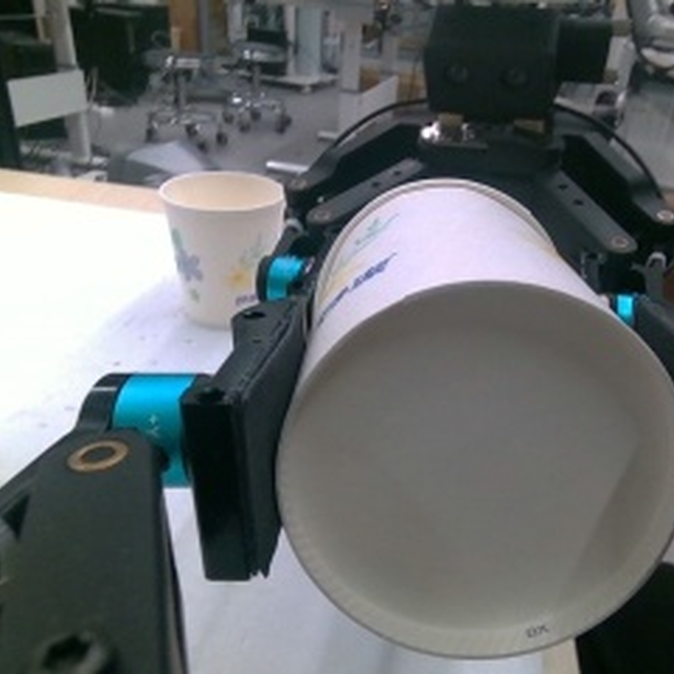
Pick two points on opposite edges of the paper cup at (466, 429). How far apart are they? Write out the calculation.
Actual span ≈ 5.1 cm
Opposite edges: (308, 569), (605, 308)
Apparent span = √((605 − 308)² + (569 − 308)²) = 395 px
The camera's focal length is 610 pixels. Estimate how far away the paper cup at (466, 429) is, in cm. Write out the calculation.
Distance from the camera = focal length × actual span / apparent span = 610 × 5.1 / 395 = 7.9 cm
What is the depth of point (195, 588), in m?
0.22
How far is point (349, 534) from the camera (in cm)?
8.1
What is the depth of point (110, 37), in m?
3.20
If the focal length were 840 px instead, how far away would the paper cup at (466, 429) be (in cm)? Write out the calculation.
Distance from the camera = focal length × actual span / apparent span = 840 × 5.1 / 395 = 10.8 cm
